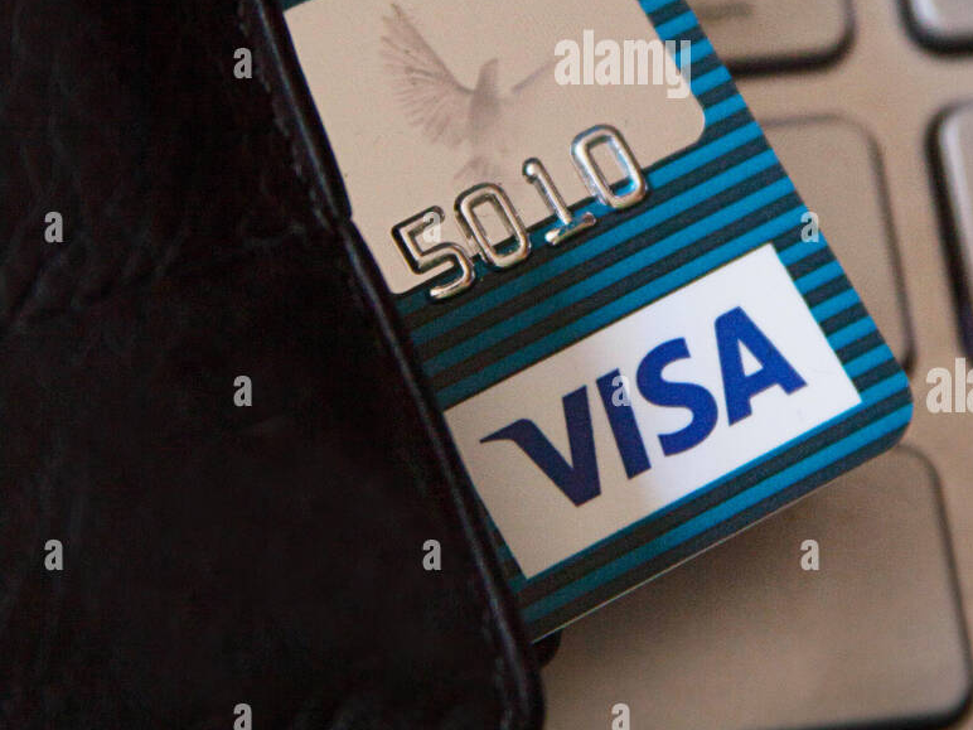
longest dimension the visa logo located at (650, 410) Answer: Approx. 2.1 centimetres.
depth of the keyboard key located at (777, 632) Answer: Approx. 12.2 centimetres.
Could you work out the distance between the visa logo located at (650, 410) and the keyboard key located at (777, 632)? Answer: Approx. 1.4 centimetres.
